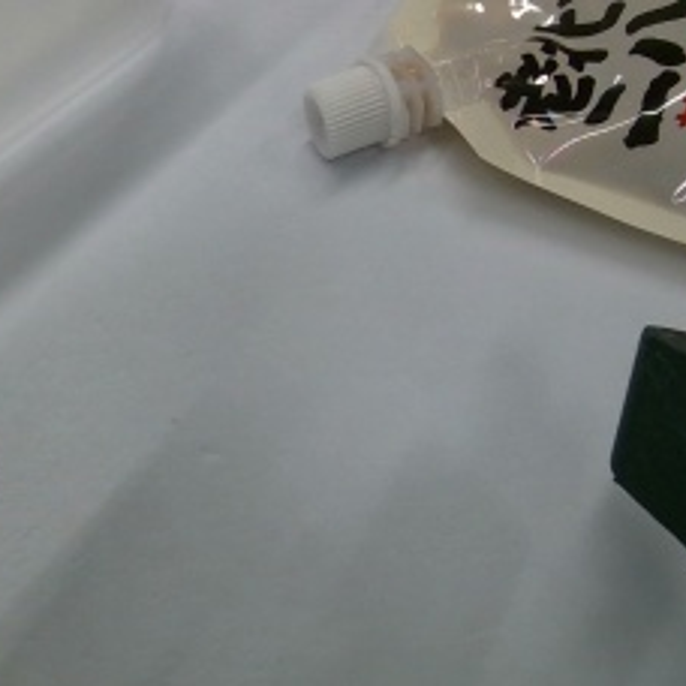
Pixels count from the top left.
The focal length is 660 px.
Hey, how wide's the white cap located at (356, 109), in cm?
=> 2.0 centimetres.
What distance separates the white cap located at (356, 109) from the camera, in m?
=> 0.143 metres.
